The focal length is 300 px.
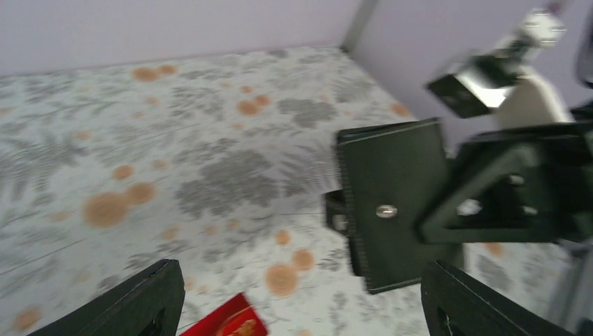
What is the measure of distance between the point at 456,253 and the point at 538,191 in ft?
0.200

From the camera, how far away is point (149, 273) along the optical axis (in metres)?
0.082

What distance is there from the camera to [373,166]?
0.196m

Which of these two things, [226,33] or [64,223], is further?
[226,33]

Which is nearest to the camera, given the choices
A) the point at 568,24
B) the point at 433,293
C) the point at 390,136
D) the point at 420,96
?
the point at 433,293

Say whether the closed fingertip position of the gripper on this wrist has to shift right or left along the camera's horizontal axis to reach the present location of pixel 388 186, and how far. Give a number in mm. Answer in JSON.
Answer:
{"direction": "right", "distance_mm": 57}

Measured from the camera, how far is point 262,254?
37.5 cm

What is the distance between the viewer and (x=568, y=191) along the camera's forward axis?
17.7cm

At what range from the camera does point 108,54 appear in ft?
1.595

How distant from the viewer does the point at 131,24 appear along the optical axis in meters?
0.474

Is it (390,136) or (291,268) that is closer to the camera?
(390,136)

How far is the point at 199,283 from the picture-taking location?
1.083 feet

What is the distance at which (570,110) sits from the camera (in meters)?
0.206

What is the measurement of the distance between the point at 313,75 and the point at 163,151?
387 mm

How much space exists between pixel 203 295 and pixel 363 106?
0.502 metres

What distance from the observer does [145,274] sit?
0.082 meters

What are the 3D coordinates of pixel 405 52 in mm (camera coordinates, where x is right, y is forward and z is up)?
(270, 756, 286)

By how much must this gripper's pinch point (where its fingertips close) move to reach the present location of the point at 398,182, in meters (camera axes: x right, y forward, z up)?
(0.064, 0.101, 0.025)

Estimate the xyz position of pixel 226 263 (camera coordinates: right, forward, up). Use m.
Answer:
(-0.084, 0.354, -0.113)

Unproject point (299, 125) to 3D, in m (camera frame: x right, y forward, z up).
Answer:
(0.003, 0.555, 0.076)

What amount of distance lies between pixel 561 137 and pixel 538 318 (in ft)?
0.530

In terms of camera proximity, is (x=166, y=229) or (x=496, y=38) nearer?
(x=166, y=229)

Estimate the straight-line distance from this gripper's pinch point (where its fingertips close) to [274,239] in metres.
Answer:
0.305

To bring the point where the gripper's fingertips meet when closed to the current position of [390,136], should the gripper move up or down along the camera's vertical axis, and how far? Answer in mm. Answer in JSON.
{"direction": "up", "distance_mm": 54}

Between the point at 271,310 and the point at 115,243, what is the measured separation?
0.614 ft

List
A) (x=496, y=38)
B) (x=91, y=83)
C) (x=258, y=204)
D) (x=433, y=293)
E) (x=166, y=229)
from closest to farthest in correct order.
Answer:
(x=433, y=293), (x=166, y=229), (x=258, y=204), (x=91, y=83), (x=496, y=38)

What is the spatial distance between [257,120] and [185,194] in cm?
19.4
